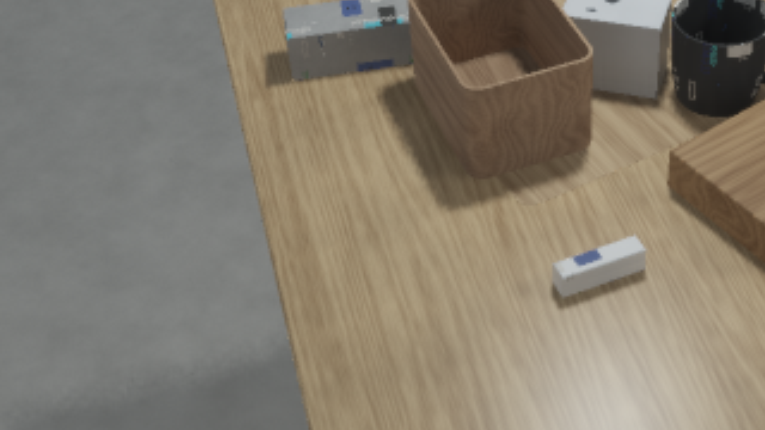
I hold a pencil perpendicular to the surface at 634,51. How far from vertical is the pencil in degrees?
90
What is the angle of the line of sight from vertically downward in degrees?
46
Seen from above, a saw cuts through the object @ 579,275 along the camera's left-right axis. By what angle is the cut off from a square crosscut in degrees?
75
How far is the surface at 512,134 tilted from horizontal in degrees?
90
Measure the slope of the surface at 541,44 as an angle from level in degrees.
89
